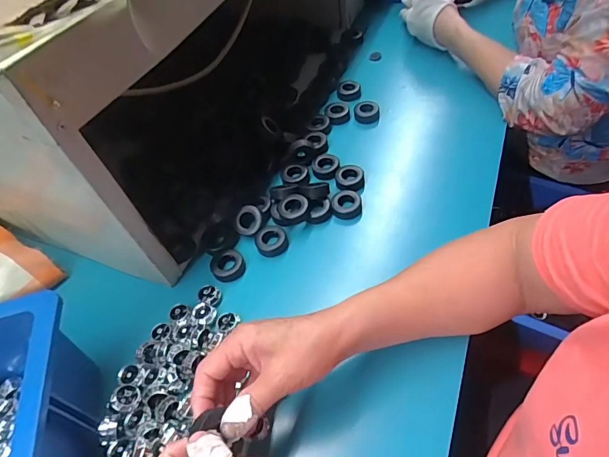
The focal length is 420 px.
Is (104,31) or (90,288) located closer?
(104,31)

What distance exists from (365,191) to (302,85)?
38.6 centimetres

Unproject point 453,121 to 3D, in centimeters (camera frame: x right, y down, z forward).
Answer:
(22.8, -16.4, 63.0)

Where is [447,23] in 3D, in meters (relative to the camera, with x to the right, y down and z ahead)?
(0.228, -0.326, 0.654)

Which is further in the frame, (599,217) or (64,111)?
(64,111)

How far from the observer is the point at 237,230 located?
0.52m

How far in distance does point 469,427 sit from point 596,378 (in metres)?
0.42

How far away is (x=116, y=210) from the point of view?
39.7 cm

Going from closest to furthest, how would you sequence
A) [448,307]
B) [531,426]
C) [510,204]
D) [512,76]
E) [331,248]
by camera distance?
[531,426] → [448,307] → [331,248] → [512,76] → [510,204]

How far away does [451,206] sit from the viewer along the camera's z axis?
0.53 meters

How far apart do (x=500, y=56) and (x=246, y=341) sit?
1.868ft

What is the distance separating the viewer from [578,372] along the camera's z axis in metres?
0.27

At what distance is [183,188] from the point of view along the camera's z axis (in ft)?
1.76

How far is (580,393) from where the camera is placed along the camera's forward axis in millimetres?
258

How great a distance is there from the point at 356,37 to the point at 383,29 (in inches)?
2.05

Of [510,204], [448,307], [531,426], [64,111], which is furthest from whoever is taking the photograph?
[510,204]

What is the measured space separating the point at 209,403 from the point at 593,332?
0.910 feet

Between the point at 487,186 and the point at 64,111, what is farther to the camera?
the point at 487,186

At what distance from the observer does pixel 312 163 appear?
0.58m

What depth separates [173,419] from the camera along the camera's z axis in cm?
38.2

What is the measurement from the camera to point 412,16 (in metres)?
0.73

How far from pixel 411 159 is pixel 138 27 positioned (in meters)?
0.37

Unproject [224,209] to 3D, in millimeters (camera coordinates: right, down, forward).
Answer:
(-98, -24, 529)
